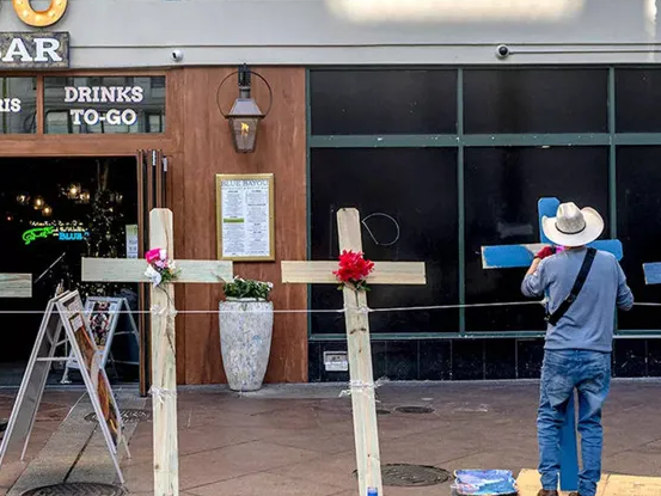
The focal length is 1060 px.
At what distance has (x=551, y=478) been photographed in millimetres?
6736

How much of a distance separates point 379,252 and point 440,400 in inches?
81.2

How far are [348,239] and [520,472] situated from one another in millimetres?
2329

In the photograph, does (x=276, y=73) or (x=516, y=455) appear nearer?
(x=516, y=455)

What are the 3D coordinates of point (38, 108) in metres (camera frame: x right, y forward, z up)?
(-3.32, 11.93, 1.60)

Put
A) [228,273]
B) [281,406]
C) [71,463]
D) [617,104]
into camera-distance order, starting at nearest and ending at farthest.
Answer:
[228,273] → [71,463] → [281,406] → [617,104]

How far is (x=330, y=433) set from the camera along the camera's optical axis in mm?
9176

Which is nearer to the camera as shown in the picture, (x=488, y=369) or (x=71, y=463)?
(x=71, y=463)

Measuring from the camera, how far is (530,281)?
6875 mm

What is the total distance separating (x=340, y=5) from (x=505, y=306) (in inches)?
156

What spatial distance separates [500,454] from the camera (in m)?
8.34

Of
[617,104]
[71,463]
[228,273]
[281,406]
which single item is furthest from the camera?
[617,104]

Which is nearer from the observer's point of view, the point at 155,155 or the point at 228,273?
the point at 228,273

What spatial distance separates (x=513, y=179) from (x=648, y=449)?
4.60 meters

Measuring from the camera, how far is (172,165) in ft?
39.4

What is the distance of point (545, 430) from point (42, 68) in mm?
7536

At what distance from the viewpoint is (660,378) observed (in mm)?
12453

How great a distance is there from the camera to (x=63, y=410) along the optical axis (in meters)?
10.5

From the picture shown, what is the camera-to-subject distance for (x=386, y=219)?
12.3m

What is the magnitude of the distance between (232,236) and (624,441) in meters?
5.06

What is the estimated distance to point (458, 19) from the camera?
1238cm

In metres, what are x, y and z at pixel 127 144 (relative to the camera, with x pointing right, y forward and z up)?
(-2.31, 11.96, 1.18)

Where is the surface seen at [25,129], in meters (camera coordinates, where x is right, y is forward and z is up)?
(-3.48, 11.94, 1.35)
